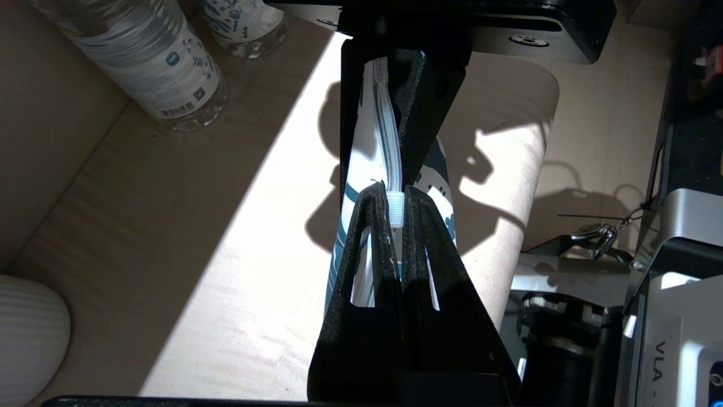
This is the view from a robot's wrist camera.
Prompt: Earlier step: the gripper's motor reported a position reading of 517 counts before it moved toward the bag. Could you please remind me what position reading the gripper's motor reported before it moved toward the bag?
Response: The gripper's motor reported a position reading of 517 counts.

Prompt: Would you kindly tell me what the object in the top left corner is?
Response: It is a clear plastic bottle with a printed label.

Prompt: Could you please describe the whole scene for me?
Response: Black gripper fingers reach into the middle of the view, around a white zip slider on a patterned bag or pouch. Bright light falls across the pale surface and casts strong shadows, with clear bottles at the upper left and a white ribbed object at the lower left. Grey and black equipment, part of it marked "VLA", sits along the right side.

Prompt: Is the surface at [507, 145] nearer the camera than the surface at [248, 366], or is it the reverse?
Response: The surface at [248, 366].

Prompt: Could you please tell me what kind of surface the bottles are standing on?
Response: A light wood-look surface.

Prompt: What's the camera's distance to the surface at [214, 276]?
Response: 26.3 centimetres.

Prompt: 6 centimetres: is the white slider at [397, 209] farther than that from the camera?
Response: Yes.

